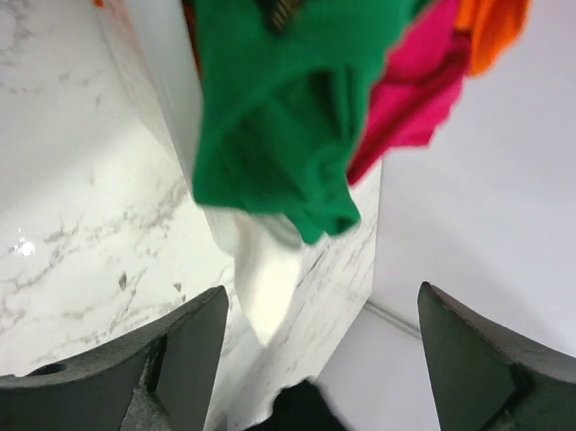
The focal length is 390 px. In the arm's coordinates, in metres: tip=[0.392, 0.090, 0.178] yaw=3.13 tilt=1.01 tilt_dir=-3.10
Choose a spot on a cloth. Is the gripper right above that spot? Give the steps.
Cloth: at (413, 99)
Going straight down, the gripper lands at: (60, 154)
Error right in the picture ≈ 0.141 m
Error up in the picture ≈ 0.008 m
Picture right, in the arm's axes = (cos(yaw), sin(yaw)) = (cos(3.13), sin(3.13)) = (-1.000, 0.012)
Picture up, in the arm's axes = (-sin(yaw), cos(yaw)) = (-0.012, -1.000)
Move = error right × picture right + error up × picture up = 0.141 × (-1.000, 0.012) + 0.008 × (-0.012, -1.000) = (-0.141, -0.006) m
Target = tip + move = (0.392, 0.090) + (-0.141, -0.006) = (0.251, 0.084) m
Distance to move = √((-0.141)² + (-0.006)²) = 0.141 m
Lined up (within 0.02 m)? 0.141 ≥ 0.02, so no
